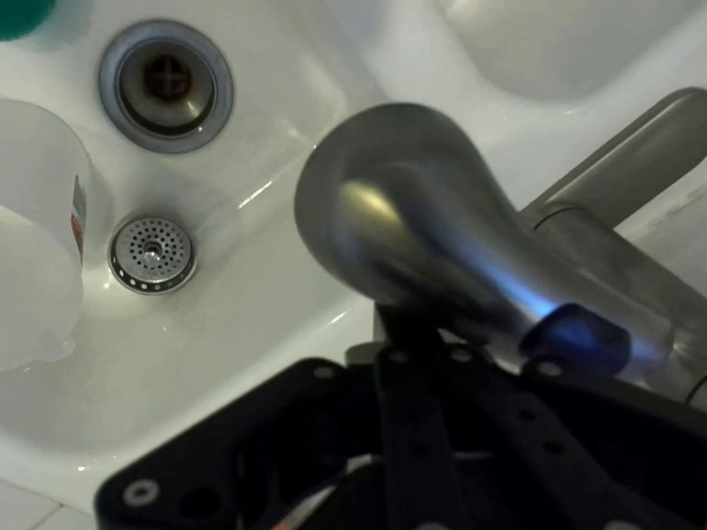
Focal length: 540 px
Suppose you list the objects from nearest to farthest relative to the camera. Is the metal strainer listed earlier than the brushed grey-silver metal faucet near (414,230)?
(A) yes (B) no
B

If the brushed grey-silver metal faucet slid steadily leftward across the picture while the metal strainer stayed put, would their side-to-side gap shrink at first?
(A) yes (B) no
A

If this image had been mistakenly mirrored left-to-right, on which side of the brushed grey-silver metal faucet would the metal strainer appear, left or right?
(A) right (B) left
A

When painting this scene from back to front, would the metal strainer be painted after the brushed grey-silver metal faucet?
(A) yes (B) no
B

